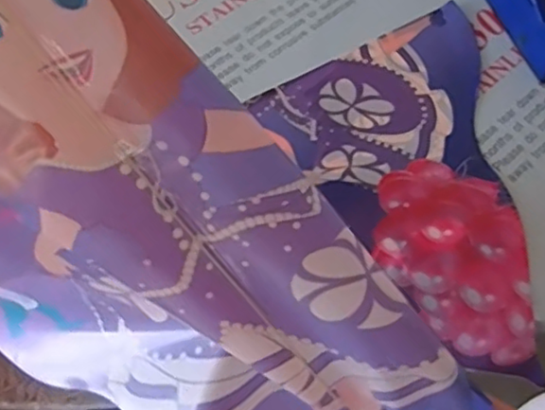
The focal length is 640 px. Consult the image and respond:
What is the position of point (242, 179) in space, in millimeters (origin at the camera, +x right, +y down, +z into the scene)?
(-14, -12, 308)

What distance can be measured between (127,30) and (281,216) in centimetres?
11.1

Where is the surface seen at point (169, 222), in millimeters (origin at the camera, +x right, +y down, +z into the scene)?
(-51, 9, 330)

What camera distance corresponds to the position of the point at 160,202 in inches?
12.90

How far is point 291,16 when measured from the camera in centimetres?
81.5

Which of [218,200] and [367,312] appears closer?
[218,200]

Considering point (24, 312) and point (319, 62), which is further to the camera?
point (319, 62)

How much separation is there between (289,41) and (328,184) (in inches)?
8.70

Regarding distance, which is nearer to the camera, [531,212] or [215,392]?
[215,392]

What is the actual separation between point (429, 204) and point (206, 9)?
1.303 feet

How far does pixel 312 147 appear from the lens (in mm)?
700

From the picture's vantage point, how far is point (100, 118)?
29.7 centimetres

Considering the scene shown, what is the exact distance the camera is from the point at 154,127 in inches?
11.71

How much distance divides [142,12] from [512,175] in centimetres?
49.9

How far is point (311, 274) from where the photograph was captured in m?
0.337

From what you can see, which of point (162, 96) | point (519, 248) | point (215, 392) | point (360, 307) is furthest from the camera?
point (519, 248)

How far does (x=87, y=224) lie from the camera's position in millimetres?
325

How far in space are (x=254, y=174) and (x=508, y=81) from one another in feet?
1.716

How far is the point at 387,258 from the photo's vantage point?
24.56 inches

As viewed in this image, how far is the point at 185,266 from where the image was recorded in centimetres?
34.2

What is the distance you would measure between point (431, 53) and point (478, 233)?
9.87 inches

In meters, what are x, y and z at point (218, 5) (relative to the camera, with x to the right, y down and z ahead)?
(-0.070, -0.258, 0.835)

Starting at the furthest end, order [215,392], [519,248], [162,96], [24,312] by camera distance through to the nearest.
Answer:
[519,248], [24,312], [215,392], [162,96]
